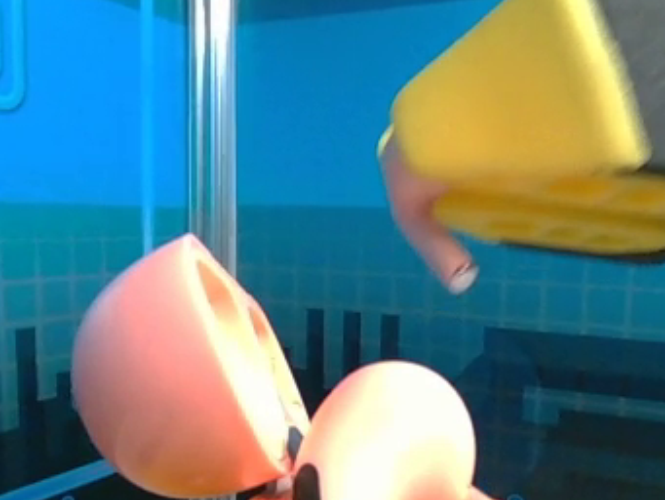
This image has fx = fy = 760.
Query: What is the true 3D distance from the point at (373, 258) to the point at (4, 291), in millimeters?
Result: 338 millimeters
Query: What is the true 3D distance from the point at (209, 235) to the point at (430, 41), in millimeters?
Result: 303 millimeters
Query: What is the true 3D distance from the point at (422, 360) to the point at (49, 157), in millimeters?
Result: 389 millimeters
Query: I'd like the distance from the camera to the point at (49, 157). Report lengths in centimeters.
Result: 68.1 centimeters
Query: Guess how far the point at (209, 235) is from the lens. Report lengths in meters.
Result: 0.825 meters
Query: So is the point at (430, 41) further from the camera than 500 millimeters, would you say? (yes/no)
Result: yes
